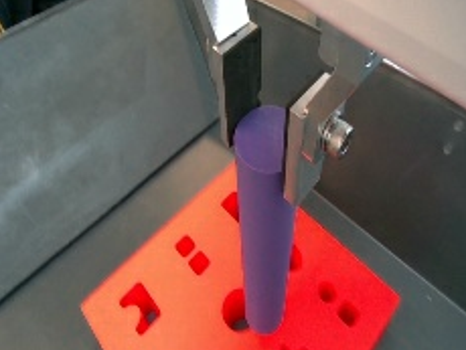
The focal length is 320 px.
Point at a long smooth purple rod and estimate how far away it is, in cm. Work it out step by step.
Pixel: (266, 219)
Opposite edges: (239, 221), (292, 217)
Size in the image = √((292 - 239)² + (221 - 217)²) = 53 px
True size ≈ 2.9 cm
Distance from the camera = focal length × true size / size in the image = 320 × 2.9 / 53 = 17.5 cm
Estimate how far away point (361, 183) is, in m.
0.39
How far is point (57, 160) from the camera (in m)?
0.41
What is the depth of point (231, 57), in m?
0.13
